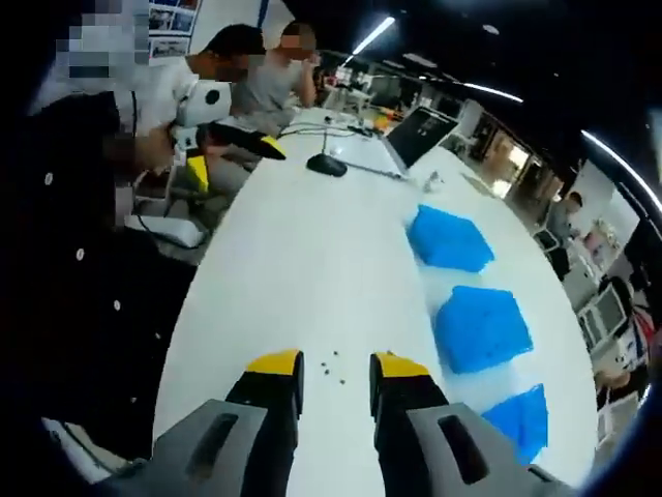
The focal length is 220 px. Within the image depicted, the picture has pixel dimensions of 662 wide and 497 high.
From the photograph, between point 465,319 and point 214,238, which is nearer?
point 465,319

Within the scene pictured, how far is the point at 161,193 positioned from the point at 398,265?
87.3cm

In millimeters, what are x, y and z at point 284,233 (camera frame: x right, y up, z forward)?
(-78, 26, 331)

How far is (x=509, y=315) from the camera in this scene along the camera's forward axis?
276 millimetres

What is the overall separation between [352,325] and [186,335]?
194 mm

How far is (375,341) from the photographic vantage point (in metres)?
0.245

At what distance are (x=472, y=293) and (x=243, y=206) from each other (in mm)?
394

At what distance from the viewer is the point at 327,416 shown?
171 mm

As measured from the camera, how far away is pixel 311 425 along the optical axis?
0.161 meters

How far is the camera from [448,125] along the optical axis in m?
0.493

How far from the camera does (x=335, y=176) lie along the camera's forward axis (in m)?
0.505

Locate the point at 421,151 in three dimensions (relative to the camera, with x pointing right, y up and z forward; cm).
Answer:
(25.1, 28.8, 55.9)

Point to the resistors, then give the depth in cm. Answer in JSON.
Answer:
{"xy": [326, 372], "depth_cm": 20.5}

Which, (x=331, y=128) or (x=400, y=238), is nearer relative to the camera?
(x=400, y=238)

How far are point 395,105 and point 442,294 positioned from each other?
5.378 metres

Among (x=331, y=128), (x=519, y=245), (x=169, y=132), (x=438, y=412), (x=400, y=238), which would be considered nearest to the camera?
(x=438, y=412)

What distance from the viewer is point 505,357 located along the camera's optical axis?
214 mm

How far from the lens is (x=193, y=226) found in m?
0.406
